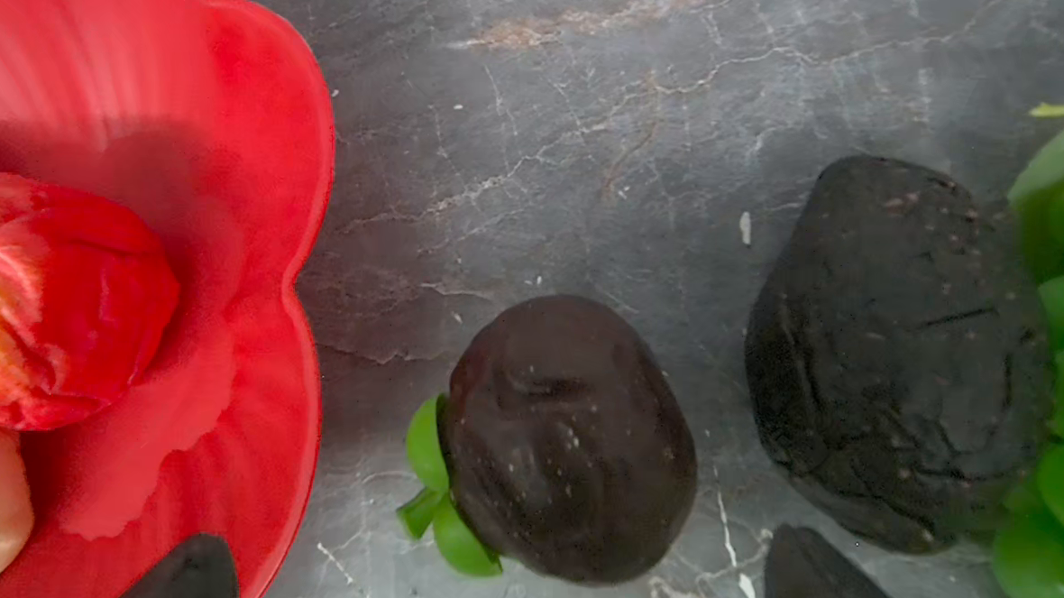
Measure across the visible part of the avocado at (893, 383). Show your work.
True span ≈ 7.2 cm
Opposite edges: (829, 515), (982, 200)
Apparent span = √((982 − 829)² + (515 − 200)²) = 350 px
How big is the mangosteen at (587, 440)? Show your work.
True span ≈ 6.3 cm
Opposite edges: (410, 425), (693, 449)
Apparent span = √((693 − 410)² + (449 − 425)²) = 284 px
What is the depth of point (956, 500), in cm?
11.1
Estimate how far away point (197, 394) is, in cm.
19.9
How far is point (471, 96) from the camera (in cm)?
20.6
